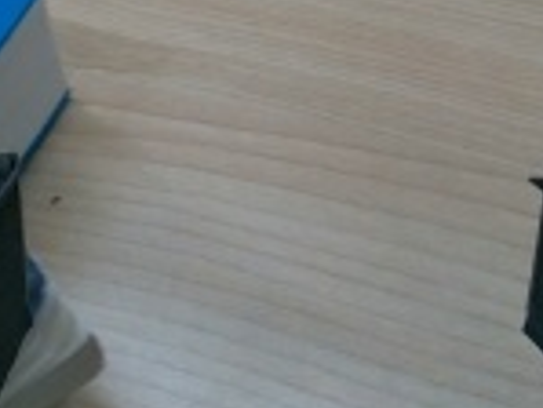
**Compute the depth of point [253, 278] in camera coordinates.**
7.1 inches

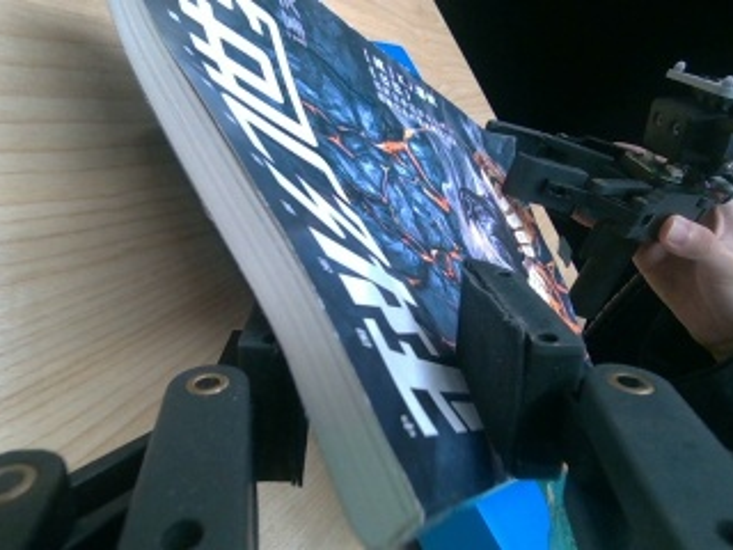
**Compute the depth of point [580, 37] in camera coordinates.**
40.8 inches

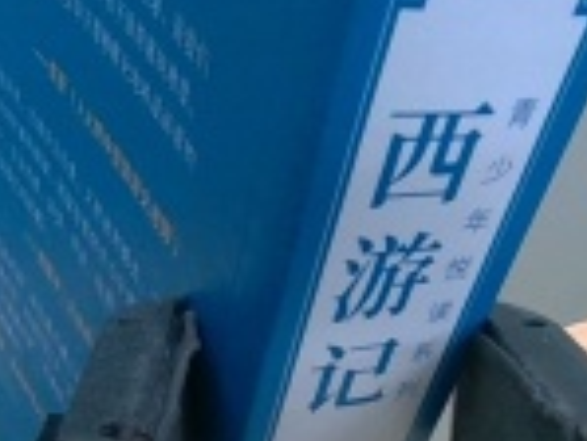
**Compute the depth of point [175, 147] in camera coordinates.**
3.5 inches

